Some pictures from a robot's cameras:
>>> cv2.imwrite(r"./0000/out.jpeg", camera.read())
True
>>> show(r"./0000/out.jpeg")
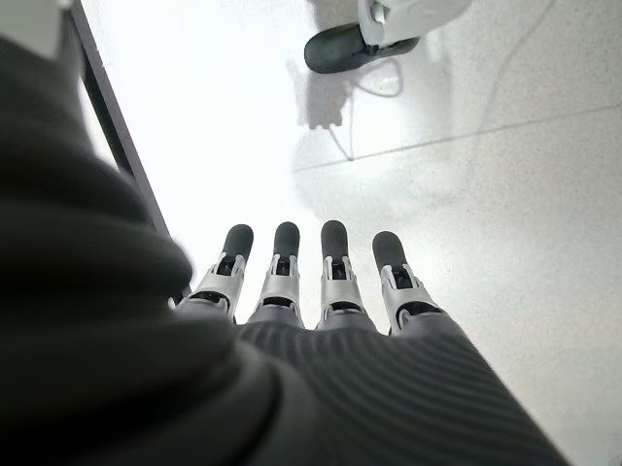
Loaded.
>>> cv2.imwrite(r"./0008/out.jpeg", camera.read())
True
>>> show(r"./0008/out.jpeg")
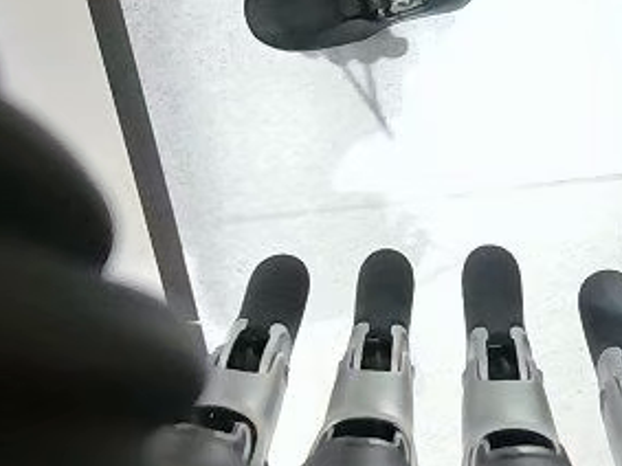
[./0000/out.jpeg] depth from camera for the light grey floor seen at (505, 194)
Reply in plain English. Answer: Close to 48.4cm.
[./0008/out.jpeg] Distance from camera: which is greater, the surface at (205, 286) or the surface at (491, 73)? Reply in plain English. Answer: I think the surface at (205, 286).
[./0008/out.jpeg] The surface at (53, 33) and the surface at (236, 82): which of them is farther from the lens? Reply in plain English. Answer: My answer is the surface at (236, 82).
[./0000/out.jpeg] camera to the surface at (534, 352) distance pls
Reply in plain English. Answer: 59.0cm, roughly.
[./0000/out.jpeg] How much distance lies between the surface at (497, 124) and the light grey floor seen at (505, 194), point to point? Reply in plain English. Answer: Roughly 11.8cm.
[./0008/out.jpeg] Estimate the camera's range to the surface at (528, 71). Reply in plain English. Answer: Approximately 51.8cm.
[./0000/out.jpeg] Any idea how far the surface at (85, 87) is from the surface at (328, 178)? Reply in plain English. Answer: Best guess: 45.5cm.
